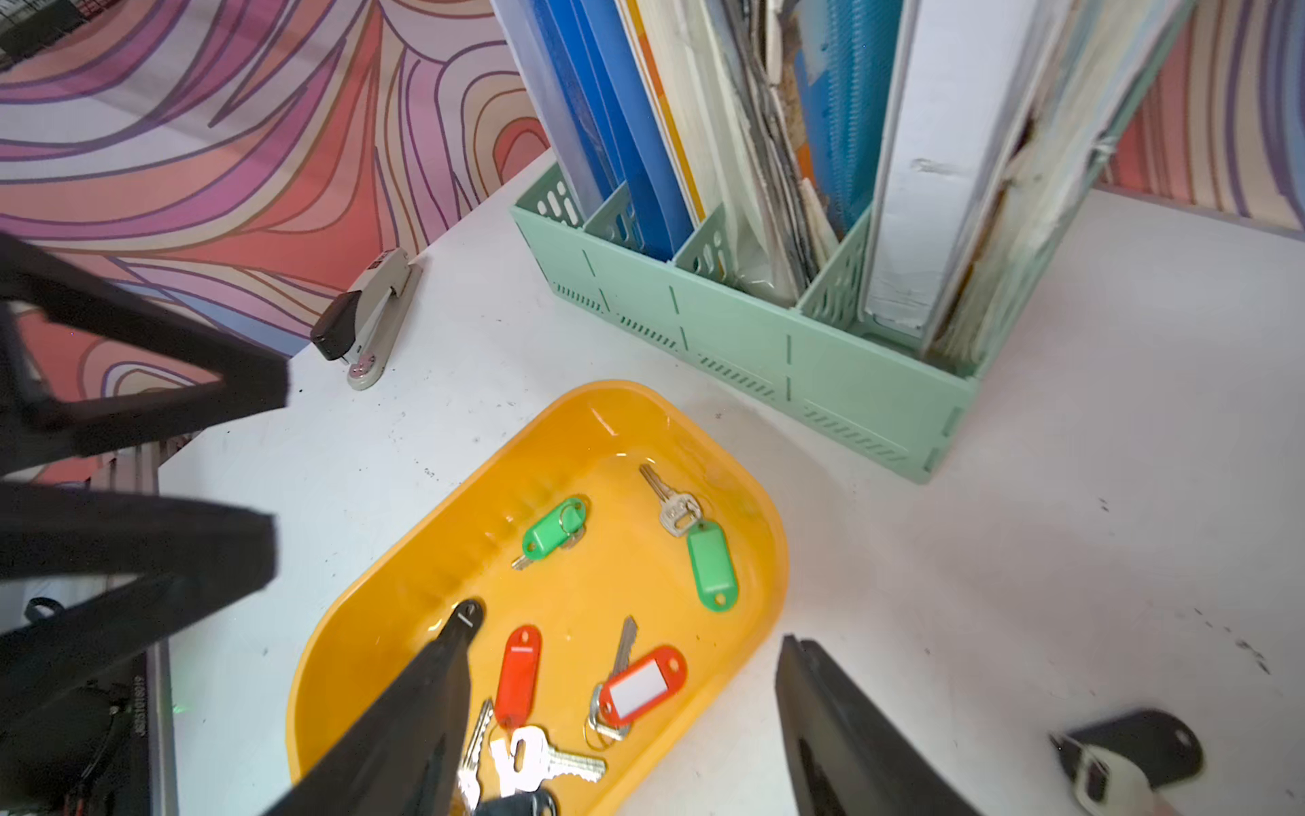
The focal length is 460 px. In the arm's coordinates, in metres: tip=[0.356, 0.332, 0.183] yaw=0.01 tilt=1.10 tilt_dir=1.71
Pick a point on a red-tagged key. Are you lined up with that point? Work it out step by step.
Red-tagged key: pixel (654, 678)
Spot straight below the gripper: (716, 720)
Offset right in the image ≈ -0.030 m
Offset up in the image ≈ 0.017 m
Image right, in the arm's axes = (cos(yaw), sin(yaw)) = (cos(0.01), sin(0.01)) = (1.000, 0.010)
Image up, in the arm's axes = (-sin(yaw), cos(yaw)) = (-0.010, 1.000)
Move = offset right × image right + offset up × image up = -0.030 × (1.000, 0.010) + 0.017 × (-0.010, 1.000) = (-0.030, 0.017) m
New position = tip + move = (0.356, 0.332) + (-0.030, 0.017) = (0.326, 0.349) m
Distance to move = √((-0.030)² + 0.017²) = 0.034 m
Lined up (within 0.02 m)? 0.034 ≥ 0.02, so no
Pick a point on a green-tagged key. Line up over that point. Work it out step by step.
Green-tagged key: pixel (709, 551)
Spot straight below the gripper: (716, 720)
Offset right in the image ≈ 0.005 m
Offset up in the image ≈ 0.077 m
Image right, in the arm's axes = (cos(yaw), sin(yaw)) = (cos(0.01), sin(0.01)) = (1.000, 0.010)
Image up, in the arm's axes = (-sin(yaw), cos(yaw)) = (-0.010, 1.000)
Move = offset right × image right + offset up × image up = 0.005 × (1.000, 0.010) + 0.077 × (-0.010, 1.000) = (0.004, 0.077) m
New position = tip + move = (0.356, 0.332) + (0.004, 0.077) = (0.360, 0.409) m
Distance to move = √(0.004² + 0.077²) = 0.077 m
Lined up already (within 0.02 m)? 0.077 ≥ 0.02, so no
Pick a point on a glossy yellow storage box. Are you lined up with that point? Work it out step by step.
Glossy yellow storage box: pixel (609, 429)
Spot straight below the gripper: (716, 720)
Offset right in the image ≈ -0.056 m
Offset up in the image ≈ 0.159 m
Image right, in the arm's axes = (cos(yaw), sin(yaw)) = (cos(0.01), sin(0.01)) = (1.000, 0.010)
Image up, in the arm's axes = (-sin(yaw), cos(yaw)) = (-0.010, 1.000)
Move = offset right × image right + offset up × image up = -0.056 × (1.000, 0.010) + 0.159 × (-0.010, 1.000) = (-0.058, 0.158) m
New position = tip + move = (0.356, 0.332) + (-0.058, 0.158) = (0.298, 0.490) m
Distance to move = √((-0.058)² + 0.158²) = 0.168 m
Lined up (within 0.02 m)? 0.168 ≥ 0.02, so no
